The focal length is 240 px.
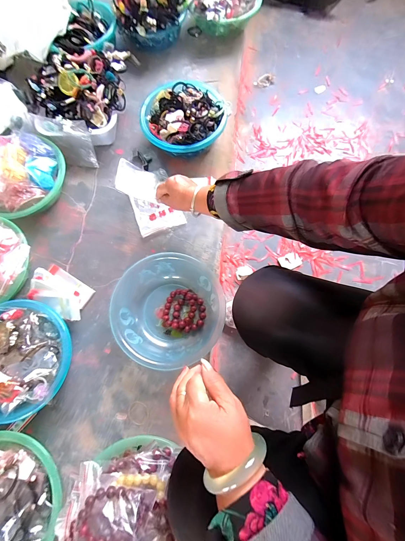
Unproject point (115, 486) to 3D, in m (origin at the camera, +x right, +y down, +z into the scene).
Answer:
(-0.132, 0.328, 0.361)

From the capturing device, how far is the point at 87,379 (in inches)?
20.70

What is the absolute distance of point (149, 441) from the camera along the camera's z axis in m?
0.44

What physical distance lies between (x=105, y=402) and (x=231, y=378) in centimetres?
34.8

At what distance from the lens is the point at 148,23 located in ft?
2.38

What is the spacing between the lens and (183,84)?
67.4 centimetres

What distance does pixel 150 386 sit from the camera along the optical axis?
52.3cm

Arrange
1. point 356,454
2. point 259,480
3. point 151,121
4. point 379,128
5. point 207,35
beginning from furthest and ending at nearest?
point 379,128 > point 207,35 > point 151,121 > point 259,480 > point 356,454

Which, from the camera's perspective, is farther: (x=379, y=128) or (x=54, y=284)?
(x=379, y=128)

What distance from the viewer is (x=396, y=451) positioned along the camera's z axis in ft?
0.51

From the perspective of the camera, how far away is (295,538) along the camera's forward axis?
0.21 meters

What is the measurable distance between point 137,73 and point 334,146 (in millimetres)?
748

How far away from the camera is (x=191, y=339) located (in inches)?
21.48

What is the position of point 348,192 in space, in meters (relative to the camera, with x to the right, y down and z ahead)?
(0.148, -0.078, 0.247)

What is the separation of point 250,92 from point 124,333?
108.5 centimetres

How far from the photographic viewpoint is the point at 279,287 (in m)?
0.33

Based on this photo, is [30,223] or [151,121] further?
[151,121]

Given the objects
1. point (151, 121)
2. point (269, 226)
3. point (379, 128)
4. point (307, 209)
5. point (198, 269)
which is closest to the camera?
point (307, 209)

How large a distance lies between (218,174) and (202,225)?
16.8 centimetres

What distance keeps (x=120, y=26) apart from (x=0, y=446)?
44.14 inches

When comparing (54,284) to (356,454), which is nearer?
(356,454)

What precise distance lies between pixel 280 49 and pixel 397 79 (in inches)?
20.34

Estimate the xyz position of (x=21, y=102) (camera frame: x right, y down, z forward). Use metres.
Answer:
(-0.532, -0.494, 0.731)
